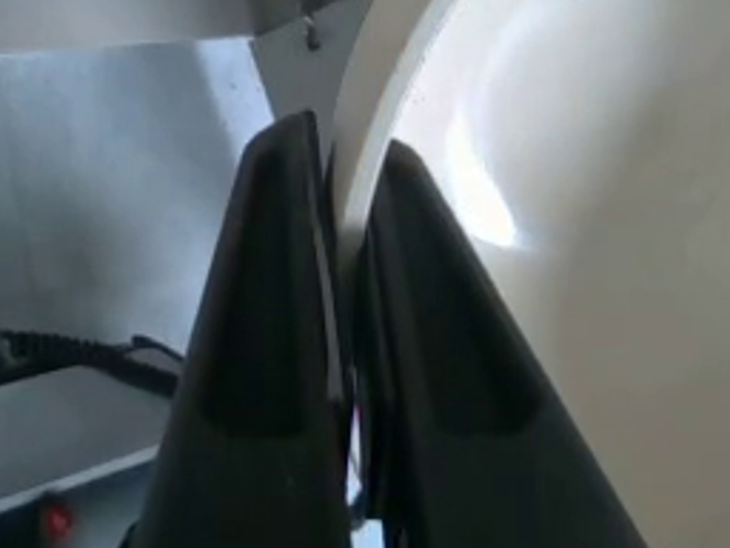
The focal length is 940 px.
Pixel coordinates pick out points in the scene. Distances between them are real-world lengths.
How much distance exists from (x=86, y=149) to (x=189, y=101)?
0.474 ft

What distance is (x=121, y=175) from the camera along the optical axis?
1.026 meters

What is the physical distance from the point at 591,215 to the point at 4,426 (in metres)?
0.616

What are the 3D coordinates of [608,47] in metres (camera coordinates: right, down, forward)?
(0.047, -0.044, 0.184)

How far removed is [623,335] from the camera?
0.202 metres

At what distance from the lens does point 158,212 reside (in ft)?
3.480

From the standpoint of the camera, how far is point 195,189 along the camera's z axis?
3.574ft

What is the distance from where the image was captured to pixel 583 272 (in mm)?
202

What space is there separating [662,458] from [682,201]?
0.053 meters

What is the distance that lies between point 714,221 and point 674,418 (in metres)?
0.042

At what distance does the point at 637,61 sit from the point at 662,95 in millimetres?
10

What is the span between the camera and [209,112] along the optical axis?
1095mm

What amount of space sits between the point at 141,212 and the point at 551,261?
900 mm

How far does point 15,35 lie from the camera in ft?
2.831

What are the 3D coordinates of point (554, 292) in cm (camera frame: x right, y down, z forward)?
(3.9, 0.3, 19.9)

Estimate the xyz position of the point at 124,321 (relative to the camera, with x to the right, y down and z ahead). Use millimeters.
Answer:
(-276, 53, 1044)

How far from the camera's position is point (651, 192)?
0.663 feet

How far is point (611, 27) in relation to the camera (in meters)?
0.181
